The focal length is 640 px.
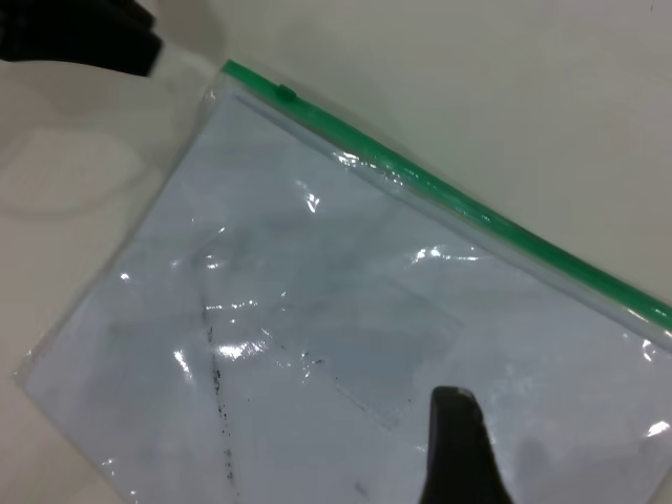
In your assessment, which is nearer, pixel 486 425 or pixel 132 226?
pixel 486 425

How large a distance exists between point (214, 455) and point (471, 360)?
0.134 metres

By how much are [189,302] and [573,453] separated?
0.203 meters

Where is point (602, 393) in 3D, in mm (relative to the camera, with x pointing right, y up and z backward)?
(115, -58, -274)

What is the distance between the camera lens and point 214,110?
1.246 ft

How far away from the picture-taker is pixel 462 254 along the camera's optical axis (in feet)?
1.011

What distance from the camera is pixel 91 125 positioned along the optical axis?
0.411m

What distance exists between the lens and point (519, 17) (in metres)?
0.333

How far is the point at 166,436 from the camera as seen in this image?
0.329m

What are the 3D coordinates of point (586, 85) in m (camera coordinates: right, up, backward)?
(0.124, 0.084, -0.313)

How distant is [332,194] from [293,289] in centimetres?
5.4

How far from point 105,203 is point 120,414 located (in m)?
0.129

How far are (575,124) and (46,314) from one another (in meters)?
0.311

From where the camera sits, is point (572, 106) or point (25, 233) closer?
point (572, 106)

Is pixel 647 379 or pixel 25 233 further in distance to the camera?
pixel 25 233

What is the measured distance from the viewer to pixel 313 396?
312 millimetres

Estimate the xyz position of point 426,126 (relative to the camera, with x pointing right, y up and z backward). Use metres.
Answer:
(0.050, 0.068, -0.333)

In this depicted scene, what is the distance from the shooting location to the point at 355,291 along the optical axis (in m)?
0.321

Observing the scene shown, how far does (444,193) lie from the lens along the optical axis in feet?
1.036

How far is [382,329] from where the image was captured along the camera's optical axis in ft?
1.021

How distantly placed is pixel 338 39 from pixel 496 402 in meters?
0.216
